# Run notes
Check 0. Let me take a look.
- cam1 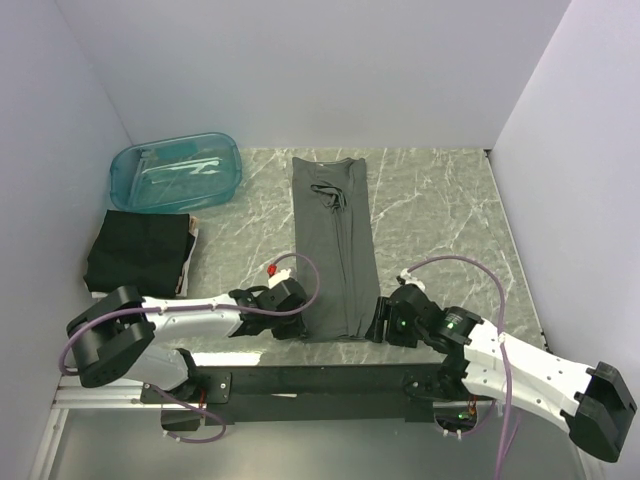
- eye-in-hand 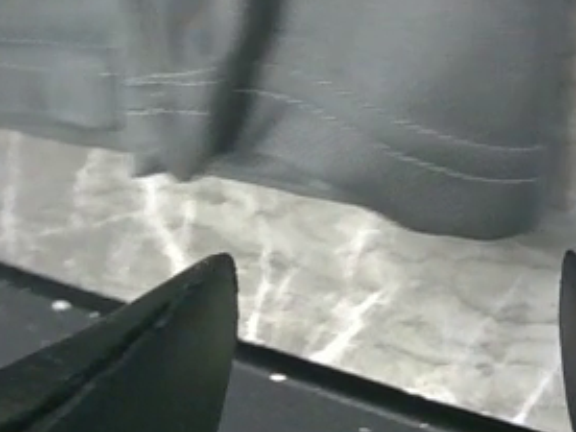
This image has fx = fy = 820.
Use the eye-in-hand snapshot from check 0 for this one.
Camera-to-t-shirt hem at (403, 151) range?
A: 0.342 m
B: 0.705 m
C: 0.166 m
C
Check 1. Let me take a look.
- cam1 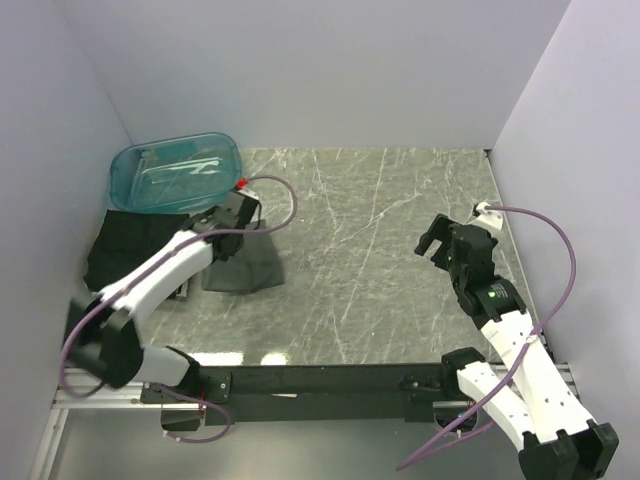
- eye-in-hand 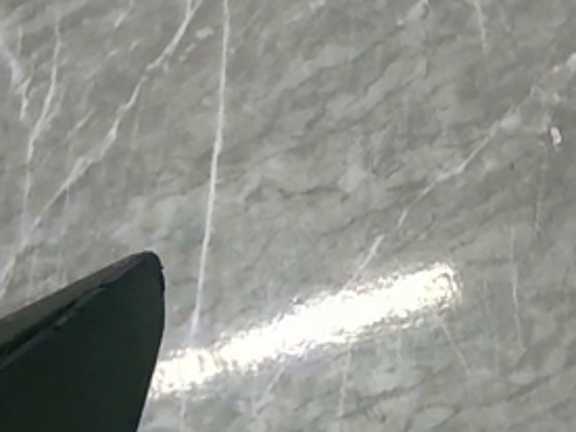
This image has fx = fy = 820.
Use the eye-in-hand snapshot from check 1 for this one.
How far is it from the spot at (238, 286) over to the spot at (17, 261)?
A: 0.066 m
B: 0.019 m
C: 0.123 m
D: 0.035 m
C
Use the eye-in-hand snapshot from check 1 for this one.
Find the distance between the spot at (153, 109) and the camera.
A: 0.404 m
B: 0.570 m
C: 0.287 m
A
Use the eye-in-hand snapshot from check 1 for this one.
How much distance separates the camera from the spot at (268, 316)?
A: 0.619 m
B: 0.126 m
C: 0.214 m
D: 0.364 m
D
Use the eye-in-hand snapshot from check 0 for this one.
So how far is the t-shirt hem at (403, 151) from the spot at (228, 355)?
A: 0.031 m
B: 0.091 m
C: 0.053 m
C
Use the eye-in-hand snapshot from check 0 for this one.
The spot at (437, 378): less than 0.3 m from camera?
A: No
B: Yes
B
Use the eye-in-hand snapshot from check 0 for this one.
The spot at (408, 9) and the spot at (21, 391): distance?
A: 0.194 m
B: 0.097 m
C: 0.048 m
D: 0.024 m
B
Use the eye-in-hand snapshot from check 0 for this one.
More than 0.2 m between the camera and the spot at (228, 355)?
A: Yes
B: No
B
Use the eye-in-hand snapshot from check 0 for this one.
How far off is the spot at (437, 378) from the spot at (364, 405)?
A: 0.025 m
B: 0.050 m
A
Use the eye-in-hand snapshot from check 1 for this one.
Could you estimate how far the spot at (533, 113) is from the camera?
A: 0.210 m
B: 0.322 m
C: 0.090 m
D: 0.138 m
B
